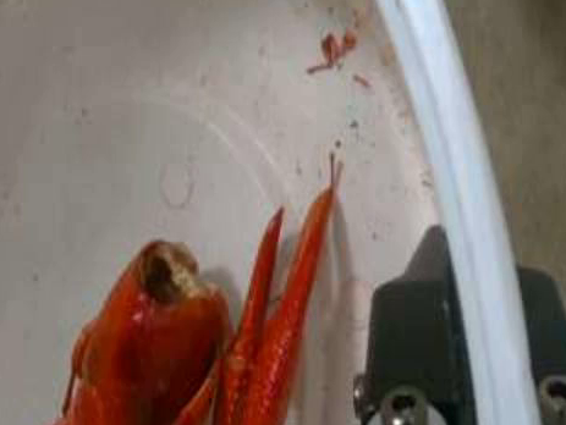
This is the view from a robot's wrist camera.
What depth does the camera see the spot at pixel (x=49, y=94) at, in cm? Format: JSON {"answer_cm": 21.6}
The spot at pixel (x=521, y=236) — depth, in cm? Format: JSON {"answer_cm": 70.2}
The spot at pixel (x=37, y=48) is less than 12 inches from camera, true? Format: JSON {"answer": true}
